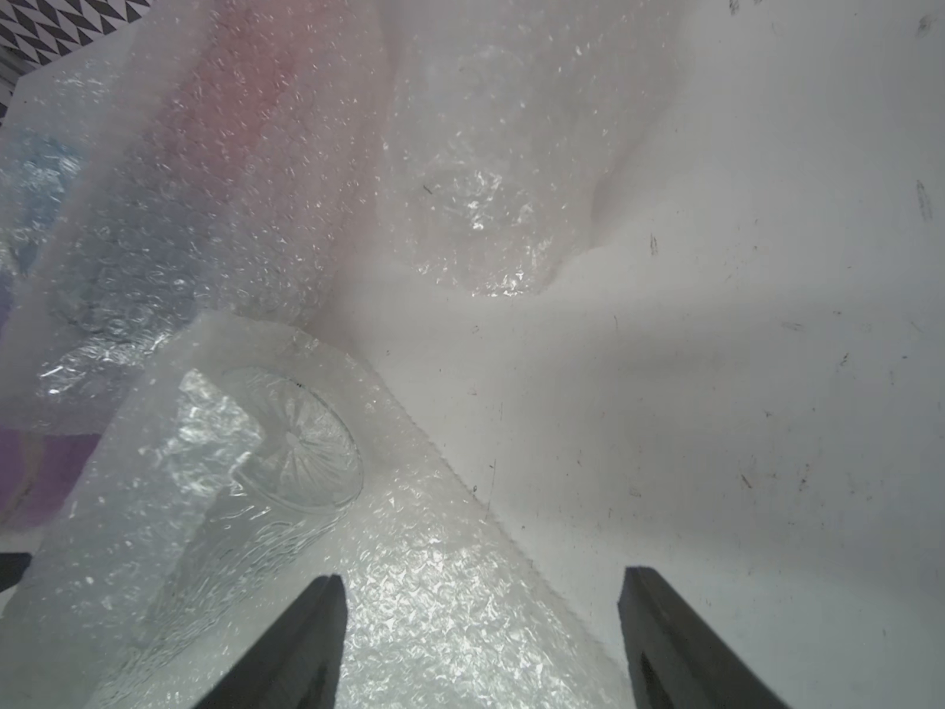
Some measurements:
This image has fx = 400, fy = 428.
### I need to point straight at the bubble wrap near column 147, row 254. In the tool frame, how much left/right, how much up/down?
left: 6.2 inches and up: 1.7 inches

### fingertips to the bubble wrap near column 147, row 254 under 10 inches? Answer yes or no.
yes

